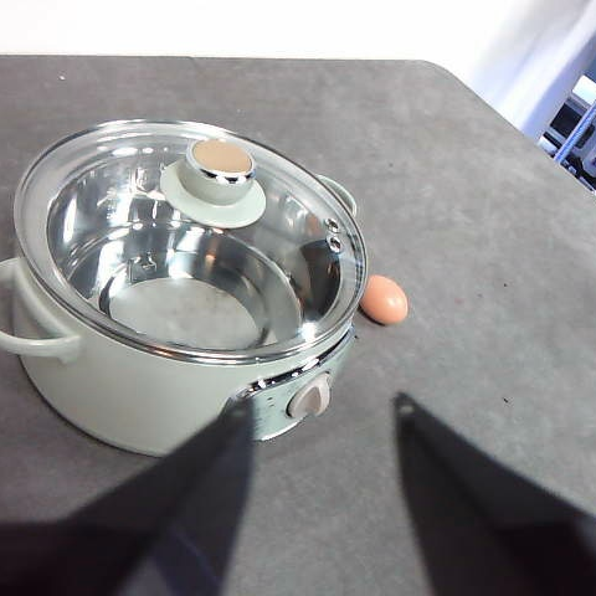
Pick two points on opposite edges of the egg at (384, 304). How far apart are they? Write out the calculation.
Real size ≈ 4.6 cm
Endpoints: (378, 322), (394, 280)
Apparent size = √((394 - 378)² + (322 - 280)²) = 45 px
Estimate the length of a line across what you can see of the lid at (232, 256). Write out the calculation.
Real size ≈ 23.2 cm
Endpoints: (21, 180), (357, 302)
Apparent size = √((357 - 21)² + (302 - 180)²) = 357 px
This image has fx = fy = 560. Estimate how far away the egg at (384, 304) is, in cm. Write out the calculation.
Depth = focal length · real size / apparent size = 560 · 4.6 / 45 = 57.2 cm
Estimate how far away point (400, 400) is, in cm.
52.0
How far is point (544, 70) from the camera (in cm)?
138.2
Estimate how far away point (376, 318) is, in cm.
57.0
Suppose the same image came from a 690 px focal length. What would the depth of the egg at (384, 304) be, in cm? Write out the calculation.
Depth = focal length · real size / apparent size = 690 · 4.6 / 45 = 70.5 cm
